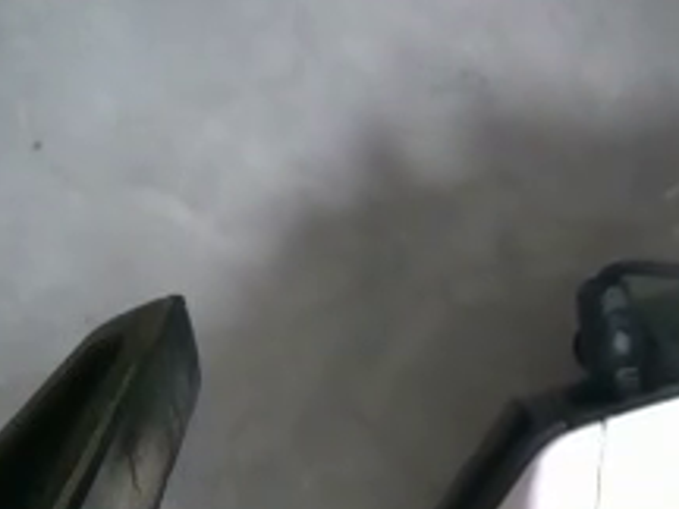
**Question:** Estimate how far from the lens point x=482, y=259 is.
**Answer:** 63.0 cm

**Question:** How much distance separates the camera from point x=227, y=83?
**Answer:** 62.1 cm

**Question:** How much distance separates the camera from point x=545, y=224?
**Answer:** 62.6 cm

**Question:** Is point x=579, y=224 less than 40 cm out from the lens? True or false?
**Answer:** False

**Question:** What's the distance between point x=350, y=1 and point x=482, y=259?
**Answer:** 16.8 cm

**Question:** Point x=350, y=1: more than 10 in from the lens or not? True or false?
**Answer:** True

